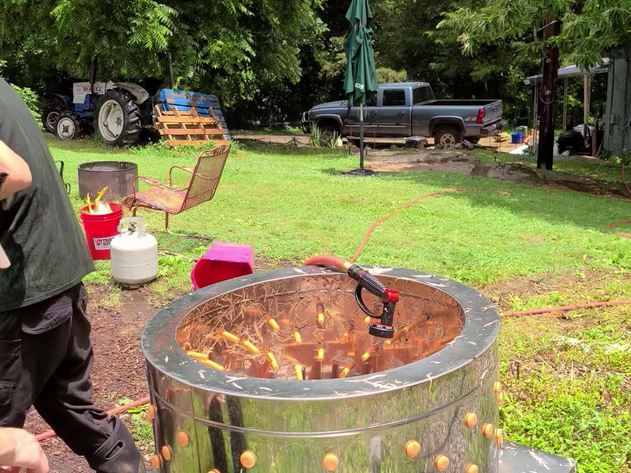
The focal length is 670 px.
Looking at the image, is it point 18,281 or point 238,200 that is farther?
point 238,200

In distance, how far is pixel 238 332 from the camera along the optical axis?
234 centimetres

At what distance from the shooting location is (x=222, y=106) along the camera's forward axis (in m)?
18.4

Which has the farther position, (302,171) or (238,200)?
(302,171)

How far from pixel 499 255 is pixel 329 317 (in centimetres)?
403

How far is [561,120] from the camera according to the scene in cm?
2632

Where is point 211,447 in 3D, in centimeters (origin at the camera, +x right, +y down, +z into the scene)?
(-24, 49, 156)

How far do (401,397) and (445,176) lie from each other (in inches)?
398

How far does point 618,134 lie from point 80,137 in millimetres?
12391

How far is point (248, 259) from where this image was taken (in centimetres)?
388

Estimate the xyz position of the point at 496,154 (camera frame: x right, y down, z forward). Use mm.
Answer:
(4108, -1871, 14940)

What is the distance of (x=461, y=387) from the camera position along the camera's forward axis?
161 cm

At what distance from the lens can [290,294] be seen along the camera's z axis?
237 centimetres

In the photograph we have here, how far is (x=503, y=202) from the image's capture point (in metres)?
8.81

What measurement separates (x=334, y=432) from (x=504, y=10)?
7.67 m

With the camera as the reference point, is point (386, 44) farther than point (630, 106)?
Yes

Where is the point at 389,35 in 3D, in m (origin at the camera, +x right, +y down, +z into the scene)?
(3.06, -8.29, 27.38)

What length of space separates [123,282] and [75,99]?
11.8 meters

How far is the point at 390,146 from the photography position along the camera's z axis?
1791cm

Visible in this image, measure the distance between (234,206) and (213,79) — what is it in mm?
7696

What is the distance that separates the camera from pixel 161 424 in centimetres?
172

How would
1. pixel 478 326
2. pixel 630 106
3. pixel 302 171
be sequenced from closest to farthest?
pixel 478 326 → pixel 302 171 → pixel 630 106

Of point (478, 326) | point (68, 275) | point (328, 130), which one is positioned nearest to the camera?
point (478, 326)
